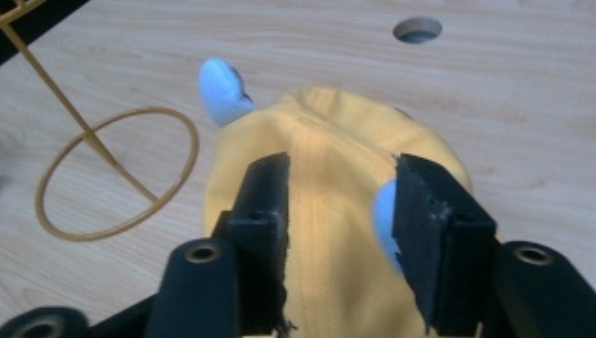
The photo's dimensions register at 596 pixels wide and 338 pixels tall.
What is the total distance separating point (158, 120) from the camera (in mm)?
426

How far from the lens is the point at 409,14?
0.454 m

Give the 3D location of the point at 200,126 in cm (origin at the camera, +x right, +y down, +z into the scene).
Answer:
(-9.6, -4.2, 40.5)

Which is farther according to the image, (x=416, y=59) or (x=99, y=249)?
(x=416, y=59)

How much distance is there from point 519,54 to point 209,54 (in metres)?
0.329

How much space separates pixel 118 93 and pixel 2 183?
14.9 cm

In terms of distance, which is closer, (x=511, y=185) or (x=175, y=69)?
(x=511, y=185)

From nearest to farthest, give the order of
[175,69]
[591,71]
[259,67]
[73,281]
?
[73,281] → [591,71] → [259,67] → [175,69]

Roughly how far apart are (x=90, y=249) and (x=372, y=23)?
360 mm

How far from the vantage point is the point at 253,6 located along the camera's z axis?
21.36 inches

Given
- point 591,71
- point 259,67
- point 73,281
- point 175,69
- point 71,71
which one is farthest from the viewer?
point 71,71

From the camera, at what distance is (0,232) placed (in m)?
0.368

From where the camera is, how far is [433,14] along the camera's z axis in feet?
1.456

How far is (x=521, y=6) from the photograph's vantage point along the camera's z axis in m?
0.420

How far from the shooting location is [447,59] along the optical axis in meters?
0.391

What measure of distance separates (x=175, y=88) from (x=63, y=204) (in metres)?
0.166

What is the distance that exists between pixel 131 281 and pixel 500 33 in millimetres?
398

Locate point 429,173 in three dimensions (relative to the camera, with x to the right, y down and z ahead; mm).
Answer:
(30, 1, 93)

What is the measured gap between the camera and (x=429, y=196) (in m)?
0.083

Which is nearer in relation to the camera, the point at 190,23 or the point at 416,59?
the point at 416,59

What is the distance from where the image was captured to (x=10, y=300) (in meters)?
0.317

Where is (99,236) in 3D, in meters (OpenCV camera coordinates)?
(-0.163, 0.055, 0.338)

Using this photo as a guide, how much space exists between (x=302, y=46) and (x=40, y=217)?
308mm
